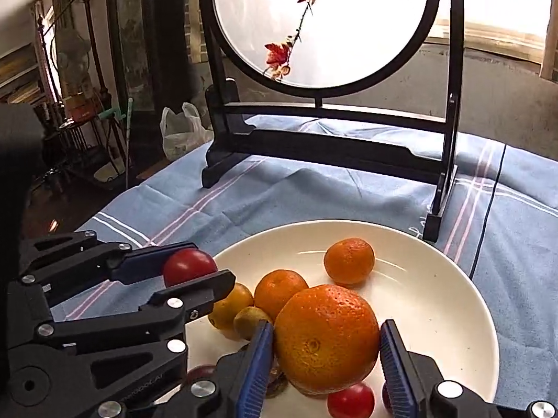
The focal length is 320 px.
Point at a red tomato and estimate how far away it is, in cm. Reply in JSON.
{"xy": [350, 406], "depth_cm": 18.0}
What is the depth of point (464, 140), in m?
0.50
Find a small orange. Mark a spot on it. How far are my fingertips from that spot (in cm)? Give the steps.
Where the fingertips would meet: pixel (330, 335), depth ≈ 12.9 cm
Small orange: pixel (326, 326), depth ≈ 11.2 cm
Ahead = object depth − fingertip depth = 11.2 − 12.9 = -1.7 cm
Right of the fingertips ≈ -0.1 cm
Down from the fingertips ≈ -0.8 cm
Distance = √(ahead² + right² + down²) = √((-1.7)² + (-0.1)² + (-0.8)²) = 1.9 cm
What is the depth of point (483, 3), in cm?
68.0
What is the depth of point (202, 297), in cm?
14.9
